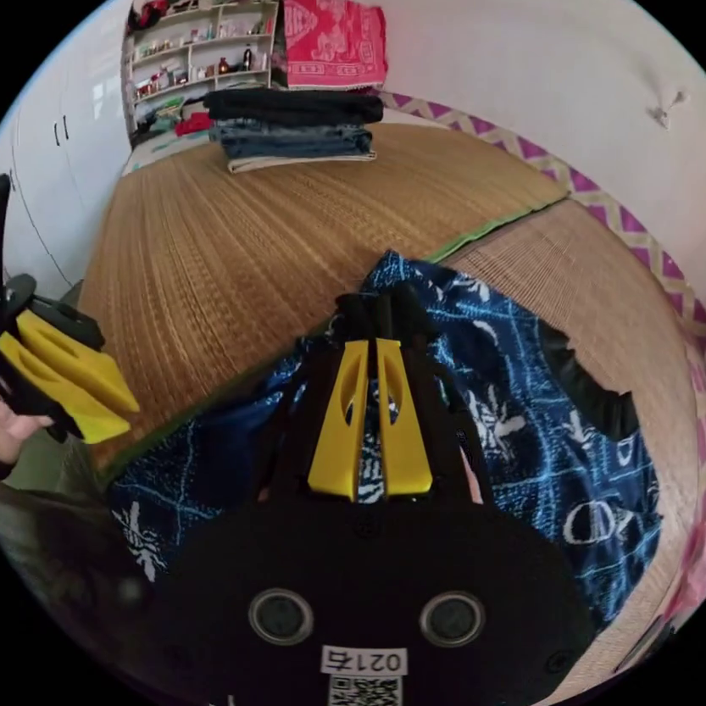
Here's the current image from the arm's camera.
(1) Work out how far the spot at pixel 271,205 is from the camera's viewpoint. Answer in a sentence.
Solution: Its depth is about 46.8 cm.
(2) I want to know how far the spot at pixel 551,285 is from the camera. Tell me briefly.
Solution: Approximately 46.4 cm.
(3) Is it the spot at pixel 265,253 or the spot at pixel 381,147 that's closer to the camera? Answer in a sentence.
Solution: I'd say the spot at pixel 265,253.
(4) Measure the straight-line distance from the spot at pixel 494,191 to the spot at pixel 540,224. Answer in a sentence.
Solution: It comes to 22.6 cm.
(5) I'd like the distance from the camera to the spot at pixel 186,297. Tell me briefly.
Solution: 33.9 cm or so.
